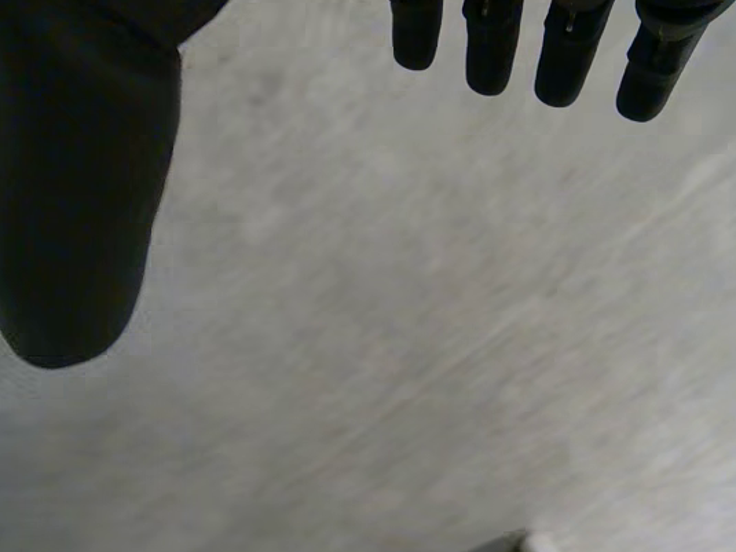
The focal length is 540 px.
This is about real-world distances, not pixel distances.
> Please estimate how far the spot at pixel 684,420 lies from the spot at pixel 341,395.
approximately 662 millimetres
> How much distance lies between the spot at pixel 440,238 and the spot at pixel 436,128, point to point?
approximately 146 millimetres
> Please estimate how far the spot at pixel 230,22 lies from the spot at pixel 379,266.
approximately 336 millimetres
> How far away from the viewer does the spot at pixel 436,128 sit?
approximately 668 millimetres
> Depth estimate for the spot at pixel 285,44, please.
approximately 598 millimetres
